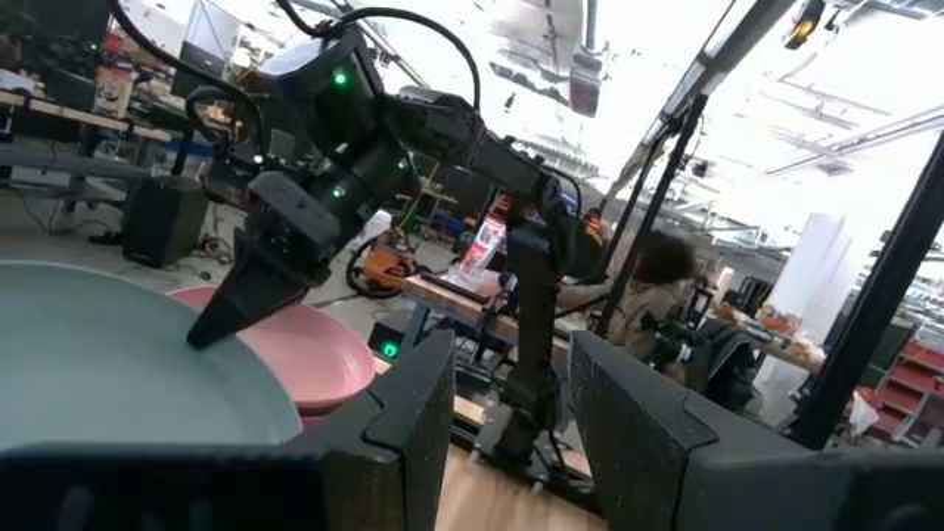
Query: Would the part of the pink plate at (x=313, y=351) survive a crop that discards the right half of the image?
A. no
B. yes
Result: B
Query: After a quarter turn to the right, which edge would the grey plate at (x=106, y=378) be closer to, the bottom or top?
A. bottom
B. top
Result: B
Query: Suppose the lens faces north horizontally: is the pink plate at (x=313, y=351) more to the east or west of the image centre?
A. east
B. west
Result: B
